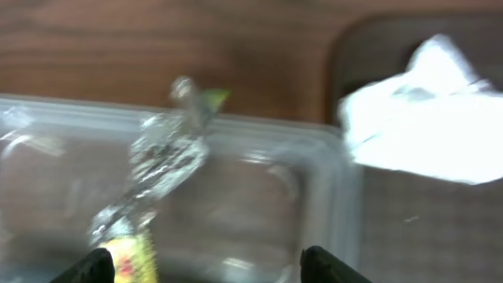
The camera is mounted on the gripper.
how far left-right is the brown tray near x=432, y=257 relative to the hand
Use cm. Format: JSON Count right as positive.
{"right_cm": 16.7}
how far forward along the gripper's pointing direction is the brown tray near x=432, y=257 relative to the finger tips
Use cm. Format: JSON
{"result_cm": 9.6}
